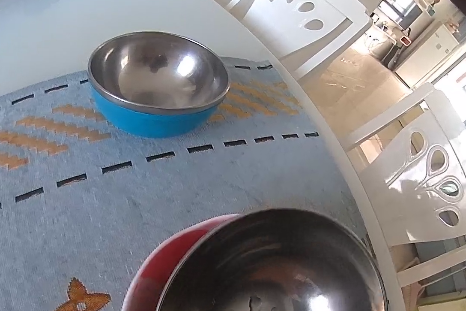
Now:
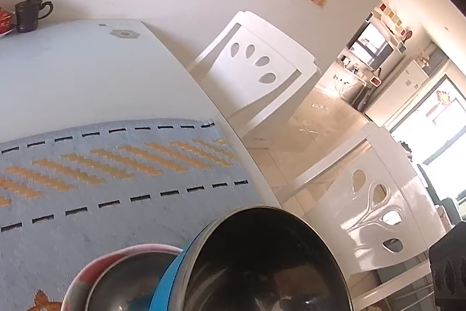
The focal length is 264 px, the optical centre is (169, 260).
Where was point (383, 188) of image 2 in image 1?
[441, 154]
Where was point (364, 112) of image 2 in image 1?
[394, 71]
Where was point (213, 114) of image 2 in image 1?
[268, 56]
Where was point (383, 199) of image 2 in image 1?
[441, 167]
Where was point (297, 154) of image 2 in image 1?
[329, 108]
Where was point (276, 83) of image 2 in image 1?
[325, 30]
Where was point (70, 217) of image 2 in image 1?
[109, 176]
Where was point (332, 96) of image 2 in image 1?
[361, 52]
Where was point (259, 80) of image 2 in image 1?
[305, 27]
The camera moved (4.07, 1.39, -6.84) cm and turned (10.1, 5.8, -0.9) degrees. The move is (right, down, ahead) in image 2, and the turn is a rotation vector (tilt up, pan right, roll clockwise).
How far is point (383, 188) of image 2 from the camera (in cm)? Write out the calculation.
Match in image 1: (441, 154)
Lens distortion: too large to triangulate
Depth ≈ 43.3 cm
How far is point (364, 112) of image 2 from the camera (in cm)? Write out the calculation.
Match in image 1: (394, 71)
Lens distortion: too large to triangulate
Depth ≈ 321.2 cm
